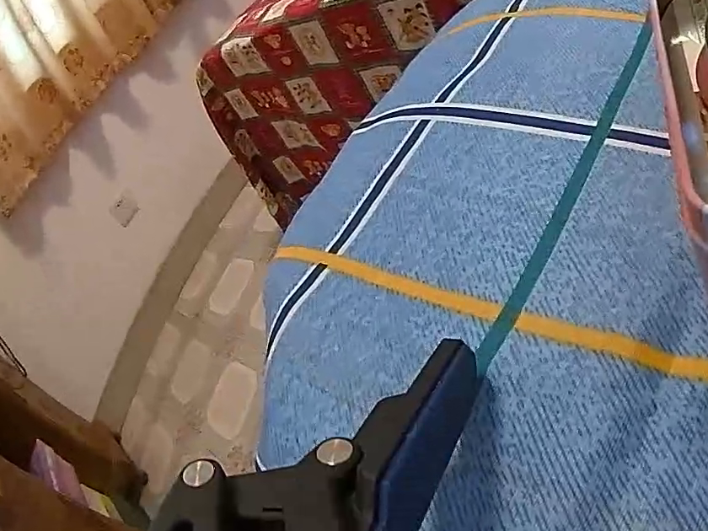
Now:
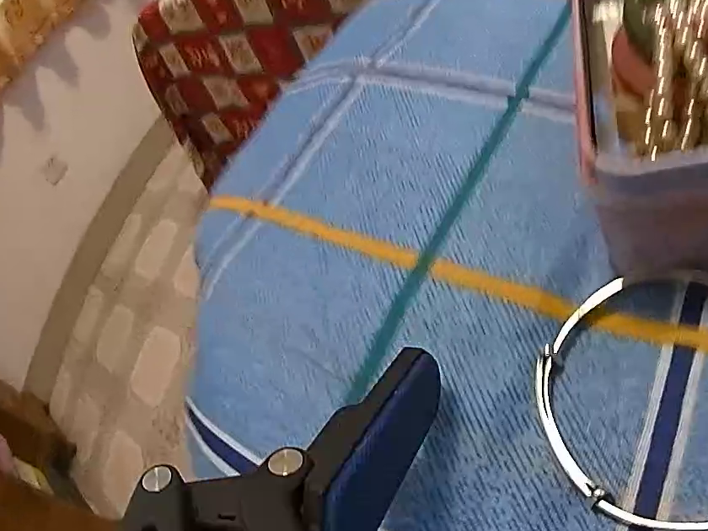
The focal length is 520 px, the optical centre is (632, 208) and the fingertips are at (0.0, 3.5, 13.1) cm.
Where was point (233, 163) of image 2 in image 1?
[299, 210]
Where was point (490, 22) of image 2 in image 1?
[562, 53]
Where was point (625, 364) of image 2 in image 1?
out of view
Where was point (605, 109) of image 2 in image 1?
[696, 143]
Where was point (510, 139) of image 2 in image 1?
[594, 177]
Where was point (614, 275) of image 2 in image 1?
out of view
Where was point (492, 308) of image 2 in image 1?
[584, 361]
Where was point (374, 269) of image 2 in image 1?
[453, 322]
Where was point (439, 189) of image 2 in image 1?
[520, 233]
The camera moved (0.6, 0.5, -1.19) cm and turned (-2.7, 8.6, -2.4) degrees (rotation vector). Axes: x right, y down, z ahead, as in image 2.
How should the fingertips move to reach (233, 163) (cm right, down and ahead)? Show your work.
In image 1: (299, 210)
Lens distortion: too large to triangulate
Depth by eye ~ 18.7 cm
Right of the camera ~ -18.5 cm
Down from the camera ~ -2.0 cm
Offset = (right, down, depth) - fingertips = (-18.5, -2.0, 18.7) - (0.0, 3.5, 13.1) = (-18.5, -5.5, 5.6) cm
Between the fingers? no
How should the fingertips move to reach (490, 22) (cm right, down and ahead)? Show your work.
In image 1: (562, 53)
Lens distortion: too large to triangulate
Depth by eye ~ 22.4 cm
Right of the camera ~ -6.6 cm
Down from the camera ~ -8.6 cm
Offset = (right, down, depth) - fingertips = (-6.6, -8.6, 22.4) - (0.0, 3.5, 13.1) = (-6.6, -12.1, 9.3) cm
Between the fingers? no
